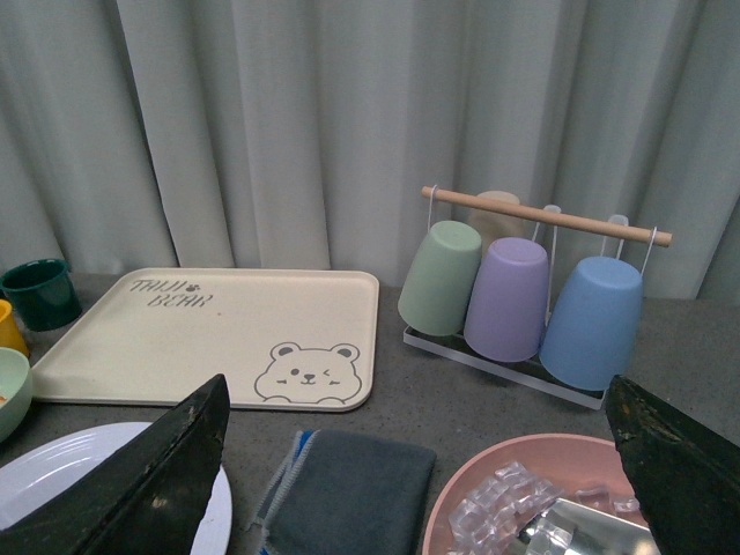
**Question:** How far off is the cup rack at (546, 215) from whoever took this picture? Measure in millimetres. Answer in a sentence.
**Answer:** I'd estimate 486 mm.

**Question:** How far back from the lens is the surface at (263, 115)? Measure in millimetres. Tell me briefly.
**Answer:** Depth: 556 mm.

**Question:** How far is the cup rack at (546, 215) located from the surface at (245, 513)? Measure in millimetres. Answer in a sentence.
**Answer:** I'd say 404 mm.

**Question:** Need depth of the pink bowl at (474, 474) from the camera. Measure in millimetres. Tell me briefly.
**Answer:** Depth: 303 mm.

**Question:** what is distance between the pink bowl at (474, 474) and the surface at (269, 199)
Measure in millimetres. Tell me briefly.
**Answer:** Estimated: 450 mm.

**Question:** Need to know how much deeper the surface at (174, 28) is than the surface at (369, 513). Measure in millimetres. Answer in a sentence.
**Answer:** The surface at (174, 28) is 159 mm farther back.

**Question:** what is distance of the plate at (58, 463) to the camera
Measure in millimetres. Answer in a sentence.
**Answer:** It's roughly 406 mm from the lens.

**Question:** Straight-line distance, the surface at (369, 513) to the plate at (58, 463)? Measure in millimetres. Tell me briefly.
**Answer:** 282 mm or so.

